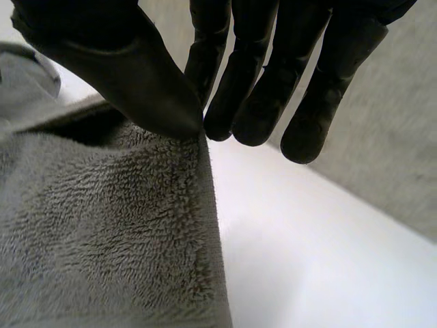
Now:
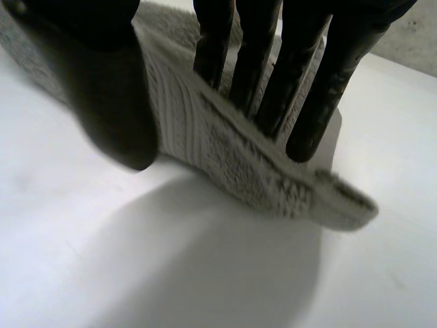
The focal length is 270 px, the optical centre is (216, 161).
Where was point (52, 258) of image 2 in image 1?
out of view
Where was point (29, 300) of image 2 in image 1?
out of view
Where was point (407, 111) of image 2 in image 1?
[296, 243]
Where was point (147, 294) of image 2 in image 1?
out of view
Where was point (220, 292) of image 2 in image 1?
out of view
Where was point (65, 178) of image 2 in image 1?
out of view
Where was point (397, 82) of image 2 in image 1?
[303, 199]
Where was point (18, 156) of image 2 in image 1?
out of view
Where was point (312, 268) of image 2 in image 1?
out of view
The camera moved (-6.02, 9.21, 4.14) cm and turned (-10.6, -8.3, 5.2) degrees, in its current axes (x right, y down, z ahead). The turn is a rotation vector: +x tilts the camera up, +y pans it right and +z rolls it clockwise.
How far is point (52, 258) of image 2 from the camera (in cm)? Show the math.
In image 1: out of view, so can't triangulate
Depth by eye ≈ 11.4 cm
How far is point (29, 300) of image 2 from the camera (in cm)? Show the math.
In image 1: out of view, so can't triangulate
Depth by eye ≈ 10.3 cm
